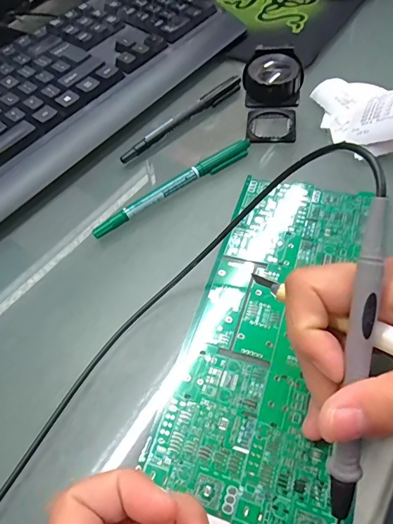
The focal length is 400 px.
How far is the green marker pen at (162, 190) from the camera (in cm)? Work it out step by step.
Edges: (92, 231), (250, 143)
Physical span parallel to the image plane ≈ 13.6 cm
Apparent span = √((250 - 92)² + (231 - 143)²) = 181 px
Depth = focal length · physical span / apparent span = 400 · 13.6 / 181 = 30.1 cm
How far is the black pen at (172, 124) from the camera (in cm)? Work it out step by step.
Edges: (120, 161), (241, 78)
Physical span parallel to the image plane ≈ 12.7 cm
Apparent span = √((241 - 120)² + (161 - 78)²) = 147 px
Depth = focal length · physical span / apparent span = 400 · 12.7 / 147 = 34.6 cm
